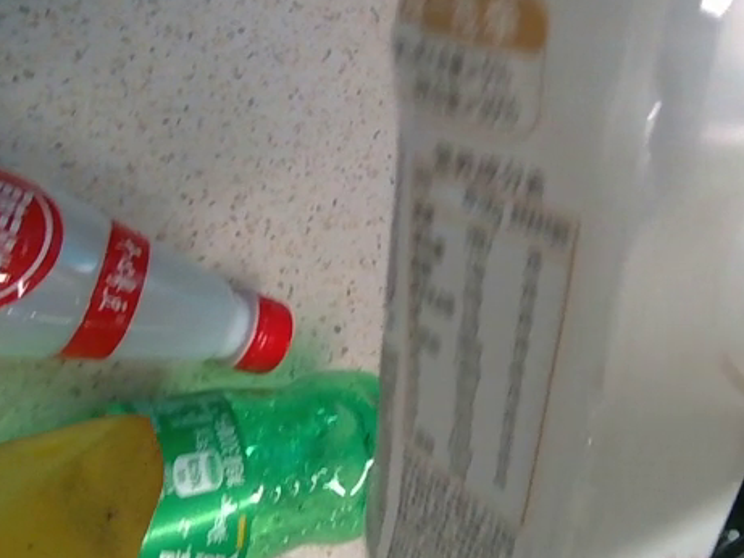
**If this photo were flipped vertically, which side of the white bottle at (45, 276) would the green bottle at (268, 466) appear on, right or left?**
Right.

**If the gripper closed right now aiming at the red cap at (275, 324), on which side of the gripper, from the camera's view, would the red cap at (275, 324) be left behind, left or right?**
Left.

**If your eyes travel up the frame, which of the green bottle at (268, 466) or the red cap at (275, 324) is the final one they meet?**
The red cap.

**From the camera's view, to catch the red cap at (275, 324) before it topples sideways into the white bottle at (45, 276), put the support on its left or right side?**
Left.

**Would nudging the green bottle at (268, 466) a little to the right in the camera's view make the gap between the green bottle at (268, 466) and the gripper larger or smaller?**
Smaller.

